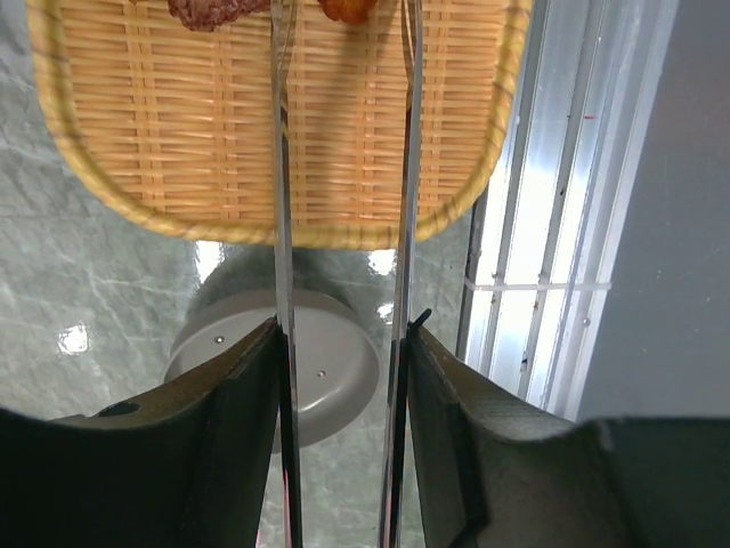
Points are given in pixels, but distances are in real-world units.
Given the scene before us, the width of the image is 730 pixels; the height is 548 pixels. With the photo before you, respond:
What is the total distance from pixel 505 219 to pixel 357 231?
0.295ft

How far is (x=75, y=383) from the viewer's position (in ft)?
0.802

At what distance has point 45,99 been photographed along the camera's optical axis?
17.4cm

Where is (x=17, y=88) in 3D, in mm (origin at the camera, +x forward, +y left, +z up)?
(192, 150, 82)

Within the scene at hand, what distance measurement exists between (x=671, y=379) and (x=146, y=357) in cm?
34.3

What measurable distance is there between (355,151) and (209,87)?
0.070 m

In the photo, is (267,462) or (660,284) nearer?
(267,462)

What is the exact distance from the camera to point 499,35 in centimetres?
19.7

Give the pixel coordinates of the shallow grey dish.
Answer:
(228,337)

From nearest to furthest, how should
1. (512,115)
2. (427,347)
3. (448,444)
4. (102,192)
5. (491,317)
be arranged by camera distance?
(448,444)
(427,347)
(102,192)
(512,115)
(491,317)

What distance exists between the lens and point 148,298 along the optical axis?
23.4cm

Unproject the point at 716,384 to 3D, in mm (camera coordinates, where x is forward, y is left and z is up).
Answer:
(318, -255, -77)

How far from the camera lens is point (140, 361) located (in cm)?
24.6

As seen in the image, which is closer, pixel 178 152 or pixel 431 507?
pixel 431 507

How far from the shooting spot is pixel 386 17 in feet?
0.642

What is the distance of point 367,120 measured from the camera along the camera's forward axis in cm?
20.9

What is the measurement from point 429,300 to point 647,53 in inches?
6.76

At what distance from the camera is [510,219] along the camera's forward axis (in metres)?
0.251
